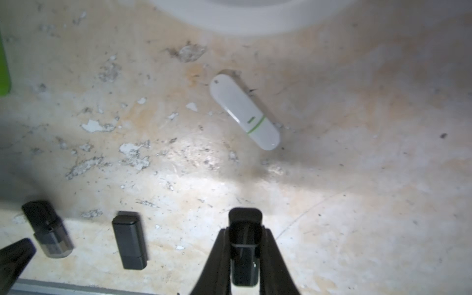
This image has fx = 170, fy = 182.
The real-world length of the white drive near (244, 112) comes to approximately 6.3 centimetres.
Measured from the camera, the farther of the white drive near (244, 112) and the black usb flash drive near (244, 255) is the white drive.
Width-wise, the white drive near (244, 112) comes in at 1.7 centimetres.
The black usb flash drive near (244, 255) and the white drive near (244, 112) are 7.9 centimetres apart.
